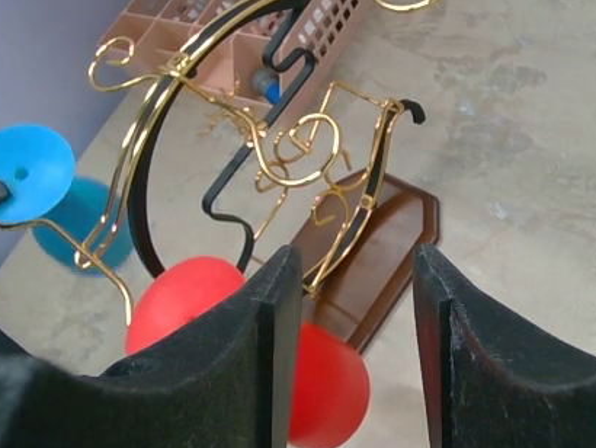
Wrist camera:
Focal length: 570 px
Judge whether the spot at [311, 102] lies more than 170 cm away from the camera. no
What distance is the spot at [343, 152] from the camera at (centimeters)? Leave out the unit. 62.3
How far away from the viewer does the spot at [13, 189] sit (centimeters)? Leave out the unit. 41.9
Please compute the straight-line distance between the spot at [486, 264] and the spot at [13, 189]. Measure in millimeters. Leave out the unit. 389
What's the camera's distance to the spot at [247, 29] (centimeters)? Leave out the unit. 72.3
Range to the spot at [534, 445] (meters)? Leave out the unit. 0.052
